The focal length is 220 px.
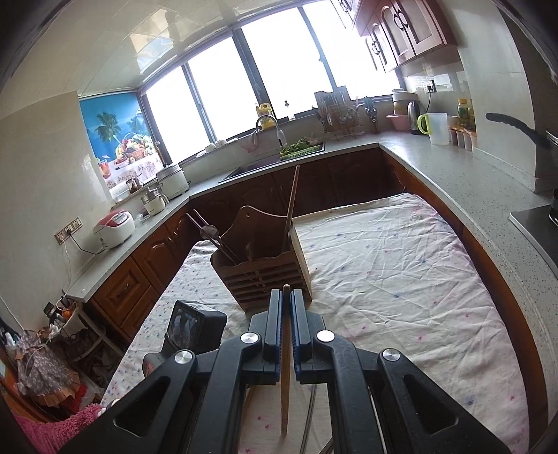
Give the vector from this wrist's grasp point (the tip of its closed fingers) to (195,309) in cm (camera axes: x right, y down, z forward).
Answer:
(-9.9, 4.1, 8.6)

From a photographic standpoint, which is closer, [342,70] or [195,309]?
[195,309]

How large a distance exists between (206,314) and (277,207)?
4.353 ft

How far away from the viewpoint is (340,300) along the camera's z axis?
35.9cm

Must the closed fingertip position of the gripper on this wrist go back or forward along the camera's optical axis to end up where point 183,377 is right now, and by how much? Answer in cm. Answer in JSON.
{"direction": "back", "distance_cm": 7.4}

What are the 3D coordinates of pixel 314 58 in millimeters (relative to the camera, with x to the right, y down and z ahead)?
(277, -1637, 1410)

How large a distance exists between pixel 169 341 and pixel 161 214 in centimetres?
145.8

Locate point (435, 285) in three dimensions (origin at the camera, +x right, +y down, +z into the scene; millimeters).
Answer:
(262, 79, 299)

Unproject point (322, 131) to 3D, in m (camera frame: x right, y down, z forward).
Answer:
(0.320, -0.882, 1.585)

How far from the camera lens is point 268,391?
25.4cm

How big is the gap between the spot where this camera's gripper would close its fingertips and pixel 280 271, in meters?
0.223

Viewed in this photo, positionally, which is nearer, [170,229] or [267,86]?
[170,229]

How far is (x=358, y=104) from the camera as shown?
4.294 ft

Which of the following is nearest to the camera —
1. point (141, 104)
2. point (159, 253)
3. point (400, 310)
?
point (400, 310)

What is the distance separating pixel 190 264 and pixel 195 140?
192.5 centimetres

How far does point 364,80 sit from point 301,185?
48.48 inches

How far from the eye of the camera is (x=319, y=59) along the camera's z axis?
1.410m

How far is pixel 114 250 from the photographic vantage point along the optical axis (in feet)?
3.609

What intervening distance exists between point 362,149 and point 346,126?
41.2cm

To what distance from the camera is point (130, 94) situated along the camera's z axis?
156.0 cm

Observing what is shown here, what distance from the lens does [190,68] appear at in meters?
1.585

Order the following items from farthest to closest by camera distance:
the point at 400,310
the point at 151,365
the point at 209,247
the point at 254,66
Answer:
the point at 254,66 > the point at 209,247 > the point at 400,310 > the point at 151,365

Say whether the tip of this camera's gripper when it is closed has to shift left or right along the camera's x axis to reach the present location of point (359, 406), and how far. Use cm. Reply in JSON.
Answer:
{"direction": "right", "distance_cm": 2.0}

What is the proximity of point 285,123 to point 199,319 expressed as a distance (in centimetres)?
179.0

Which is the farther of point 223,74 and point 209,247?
point 223,74

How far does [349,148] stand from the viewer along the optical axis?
1164 millimetres

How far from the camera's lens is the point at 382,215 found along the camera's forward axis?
20.91 inches
